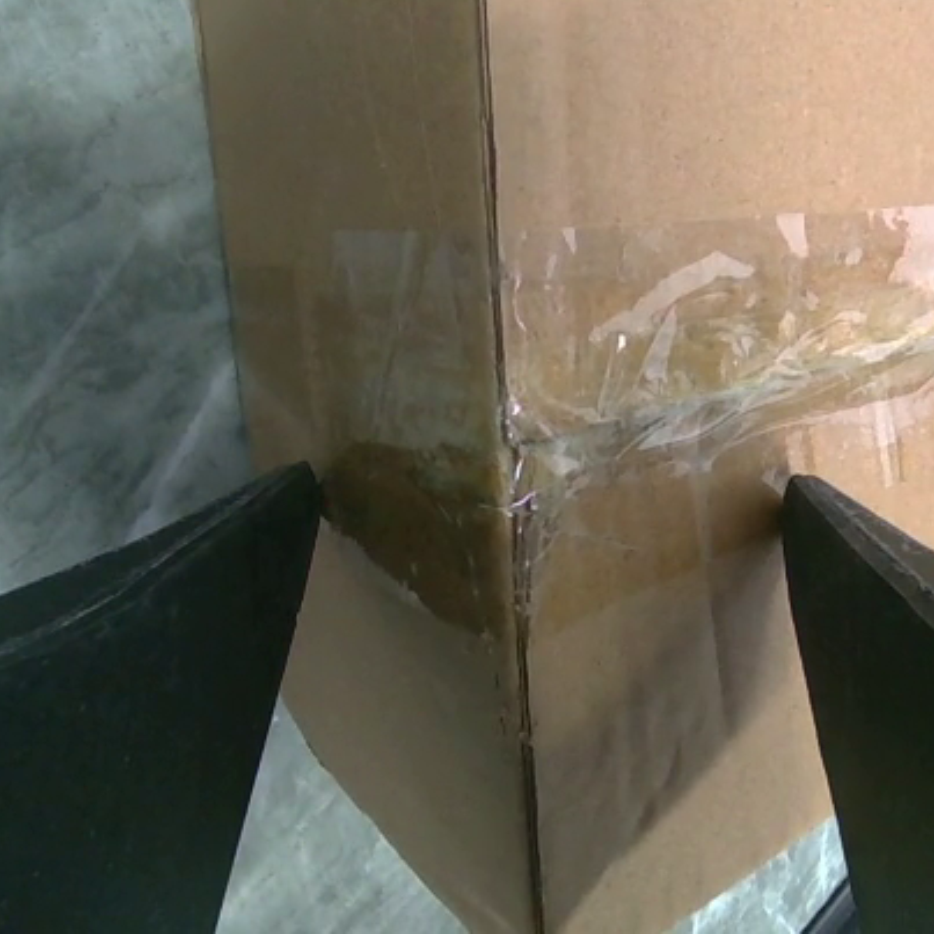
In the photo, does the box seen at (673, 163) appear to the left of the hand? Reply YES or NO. NO
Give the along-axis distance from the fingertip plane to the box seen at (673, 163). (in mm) The box seen at (673, 163) is 18 millimetres ahead.
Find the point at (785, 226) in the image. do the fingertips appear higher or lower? In the image, the fingertips appear lower than the point at (785, 226).
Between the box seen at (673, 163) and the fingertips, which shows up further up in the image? The box seen at (673, 163) is further up in the image.
